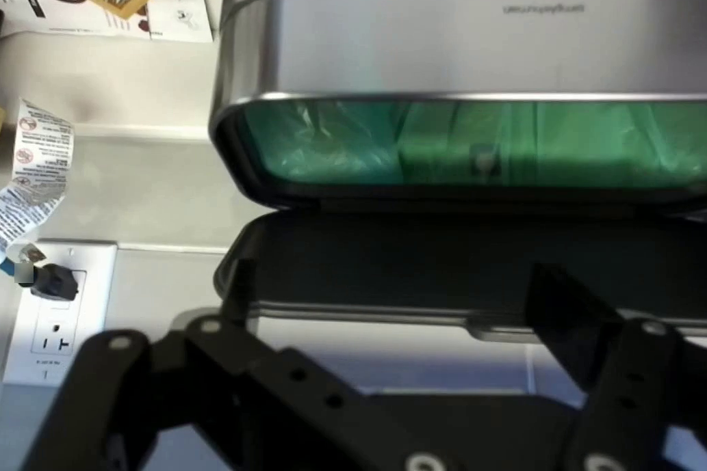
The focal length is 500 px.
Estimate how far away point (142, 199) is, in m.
0.424
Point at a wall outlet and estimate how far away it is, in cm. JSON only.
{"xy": [55, 325], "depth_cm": 39.2}
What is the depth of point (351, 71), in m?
0.169
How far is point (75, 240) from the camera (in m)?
0.417
